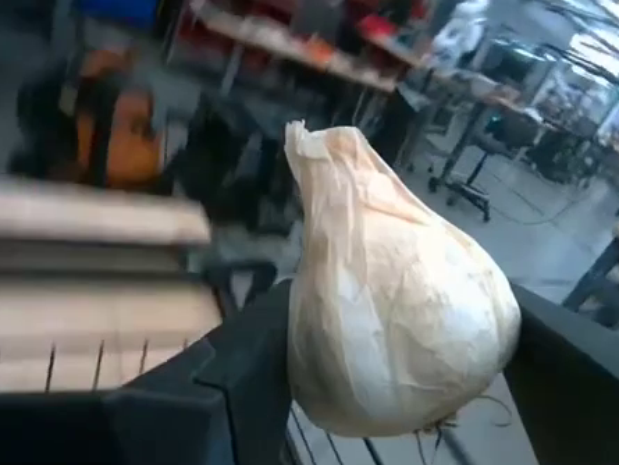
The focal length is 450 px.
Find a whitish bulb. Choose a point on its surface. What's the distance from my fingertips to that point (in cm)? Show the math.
Where the fingertips would meet: at (402, 303), depth ≈ 10.9 cm
Whitish bulb: at (391, 306), depth ≈ 8.2 cm
Forward = object depth − fingertip depth = 8.2 − 10.9 = -2.7 cm
Right of the fingertips ≈ -0.5 cm
Down from the fingertips ≈ -0.4 cm
Total distance = √(forward² + right² + down²) = √((-2.7)² + (-0.5)² + (-0.4)²) = 2.8 cm
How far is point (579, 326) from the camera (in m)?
0.08
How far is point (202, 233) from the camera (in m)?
0.65
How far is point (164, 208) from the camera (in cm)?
67.0
